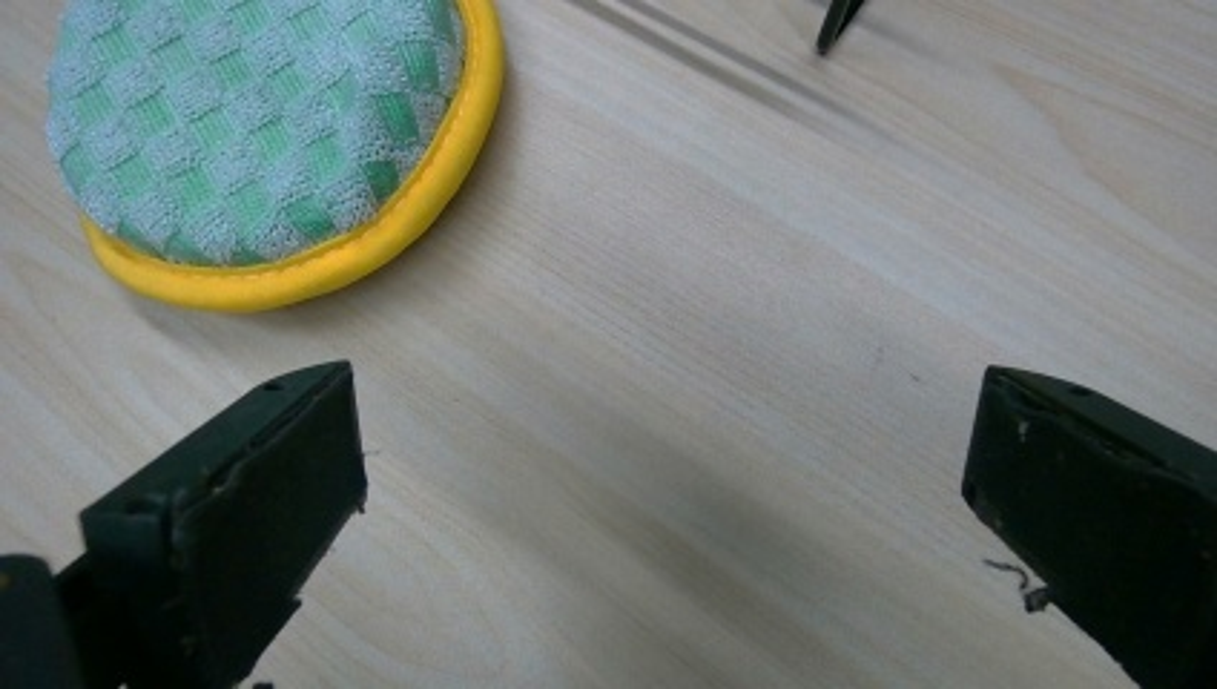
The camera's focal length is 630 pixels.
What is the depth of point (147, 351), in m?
0.164
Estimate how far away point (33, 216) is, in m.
0.176
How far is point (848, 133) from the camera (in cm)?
16.5
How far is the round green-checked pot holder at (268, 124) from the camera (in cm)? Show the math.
Physical size ≈ 9.8 cm
Edges: (55, 155), (475, 155)
Size in the image = 475 - 55 = 420 px
Distance = focal length * physical size / size in the image = 630 * 9.8 / 420 = 14.7 cm
